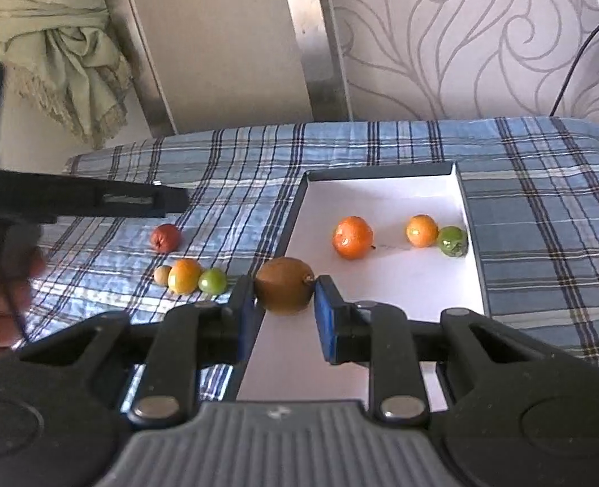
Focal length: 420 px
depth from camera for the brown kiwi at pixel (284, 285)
Roughly 134 millimetres
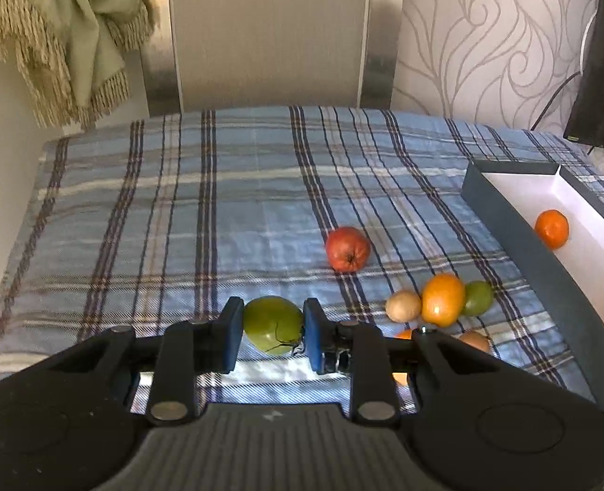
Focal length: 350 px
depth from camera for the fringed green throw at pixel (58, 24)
Roughly 242 millimetres
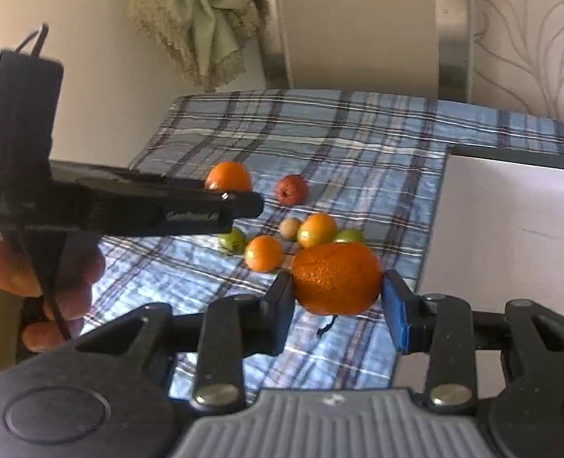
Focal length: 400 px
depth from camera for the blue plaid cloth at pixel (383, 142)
Roughly 504 millimetres
